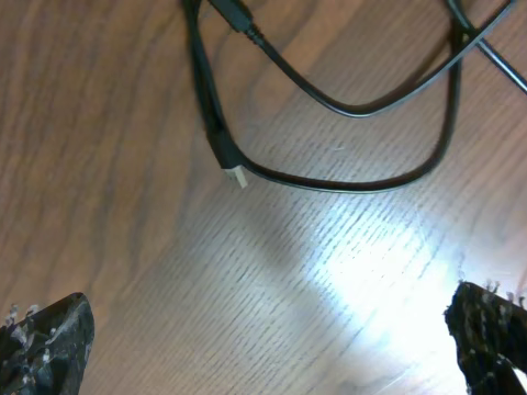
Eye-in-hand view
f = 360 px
> How far is the small plug at pixel [228, 151] displaced sideways from the gripper fingers (inches)?
left 0.7
> Given the gripper's current pointing direction, how far ahead of the fingertips is the small plug at pixel [228, 151] (inches)? Digits only.
4.6
> From the wrist camera's point of view, how high or low is the small plug at pixel [228, 151] relative to the gripper's aim (inches)?
up 0.5
